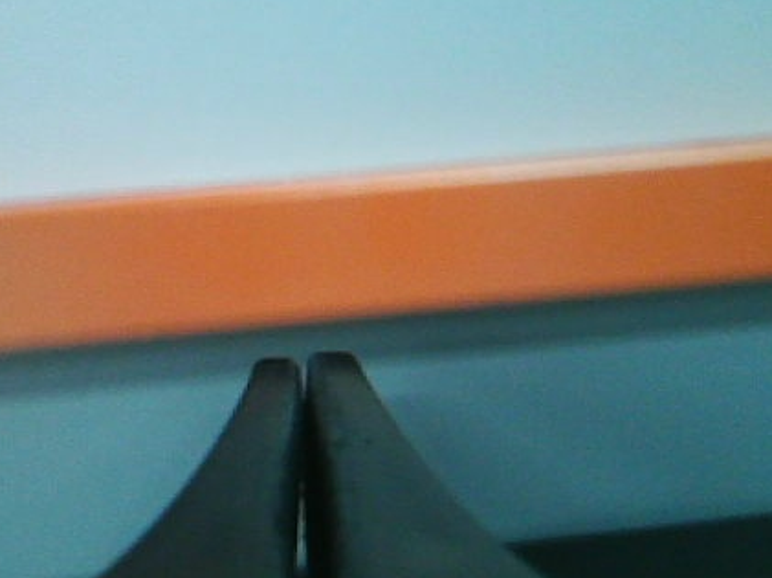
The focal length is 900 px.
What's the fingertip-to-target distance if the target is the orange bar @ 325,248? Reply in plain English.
Something like 4.2 cm.
